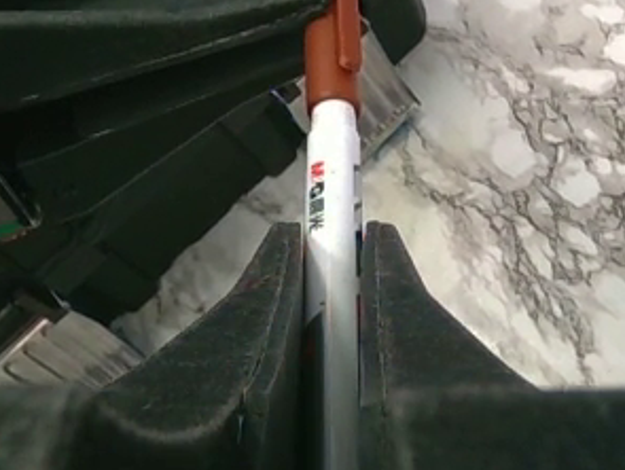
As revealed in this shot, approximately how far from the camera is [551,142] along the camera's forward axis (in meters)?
0.46

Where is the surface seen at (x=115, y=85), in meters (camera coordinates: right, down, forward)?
(-0.043, -0.033, 0.186)

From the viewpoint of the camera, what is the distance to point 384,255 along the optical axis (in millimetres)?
124

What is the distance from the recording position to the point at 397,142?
505mm

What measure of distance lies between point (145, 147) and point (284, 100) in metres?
0.27

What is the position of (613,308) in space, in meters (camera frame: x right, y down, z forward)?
(0.149, 0.036, 0.409)

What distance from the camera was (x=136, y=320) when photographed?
1.714 ft

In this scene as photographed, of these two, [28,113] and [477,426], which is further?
[28,113]

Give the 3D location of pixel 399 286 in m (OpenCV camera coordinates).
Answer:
(0.012, 0.007, 0.111)

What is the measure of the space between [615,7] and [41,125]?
0.40 meters

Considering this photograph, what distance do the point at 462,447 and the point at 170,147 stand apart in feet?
0.54

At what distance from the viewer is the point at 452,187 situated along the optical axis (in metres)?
0.48

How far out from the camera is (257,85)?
187 mm

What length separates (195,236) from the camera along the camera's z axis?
527mm

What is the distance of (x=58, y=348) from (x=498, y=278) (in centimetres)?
23.5

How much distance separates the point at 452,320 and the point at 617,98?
401mm

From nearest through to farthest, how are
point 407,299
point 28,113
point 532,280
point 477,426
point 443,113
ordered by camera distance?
point 477,426
point 407,299
point 28,113
point 532,280
point 443,113

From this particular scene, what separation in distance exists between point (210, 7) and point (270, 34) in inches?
0.71

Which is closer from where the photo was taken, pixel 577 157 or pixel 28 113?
pixel 28 113

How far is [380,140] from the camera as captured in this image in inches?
19.57

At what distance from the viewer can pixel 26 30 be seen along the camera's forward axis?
15.8cm

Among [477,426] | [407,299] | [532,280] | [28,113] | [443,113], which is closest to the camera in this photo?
[477,426]

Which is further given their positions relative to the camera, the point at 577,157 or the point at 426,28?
the point at 426,28
